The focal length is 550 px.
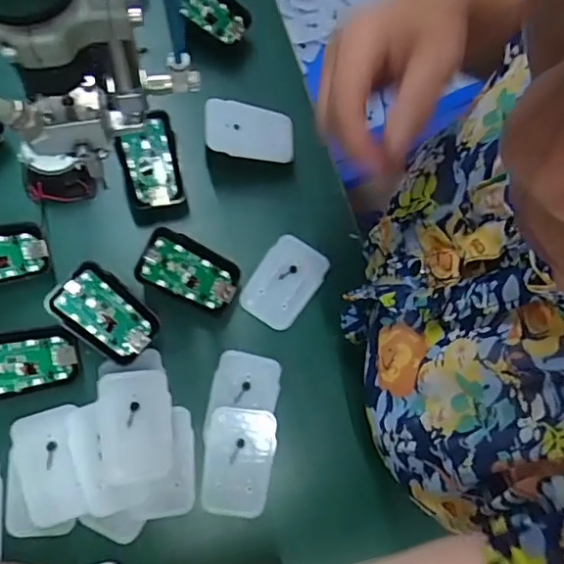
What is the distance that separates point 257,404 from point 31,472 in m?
0.153

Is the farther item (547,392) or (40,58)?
(547,392)

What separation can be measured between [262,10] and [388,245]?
26.6 centimetres

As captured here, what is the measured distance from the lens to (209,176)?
1.443 ft

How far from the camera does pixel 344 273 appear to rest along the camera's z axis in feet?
1.492

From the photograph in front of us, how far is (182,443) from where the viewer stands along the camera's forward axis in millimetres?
380

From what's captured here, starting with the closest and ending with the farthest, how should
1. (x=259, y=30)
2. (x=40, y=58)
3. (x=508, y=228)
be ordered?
(x=40, y=58) → (x=508, y=228) → (x=259, y=30)

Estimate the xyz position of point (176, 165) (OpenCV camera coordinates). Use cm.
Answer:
(-8.1, -8.9, 42.5)

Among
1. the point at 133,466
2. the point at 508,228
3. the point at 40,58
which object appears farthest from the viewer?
the point at 133,466

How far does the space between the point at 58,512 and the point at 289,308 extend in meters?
0.206

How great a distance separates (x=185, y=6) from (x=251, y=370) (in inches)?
11.75

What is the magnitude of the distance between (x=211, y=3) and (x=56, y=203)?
211mm

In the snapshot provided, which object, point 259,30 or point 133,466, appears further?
point 259,30

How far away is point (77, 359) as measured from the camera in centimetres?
37.8

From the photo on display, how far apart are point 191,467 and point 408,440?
6.06 inches

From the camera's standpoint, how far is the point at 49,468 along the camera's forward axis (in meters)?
0.361

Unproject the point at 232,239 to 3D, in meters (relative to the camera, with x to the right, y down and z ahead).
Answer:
(-0.041, -0.035, 0.458)

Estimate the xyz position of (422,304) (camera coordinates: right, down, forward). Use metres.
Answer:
(0.079, 0.012, 0.311)

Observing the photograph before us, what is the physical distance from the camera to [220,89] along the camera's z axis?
434 mm

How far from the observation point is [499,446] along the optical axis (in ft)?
0.778

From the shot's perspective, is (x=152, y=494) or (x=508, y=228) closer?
(x=508, y=228)

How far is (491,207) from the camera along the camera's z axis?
0.905 ft

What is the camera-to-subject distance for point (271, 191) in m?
0.450
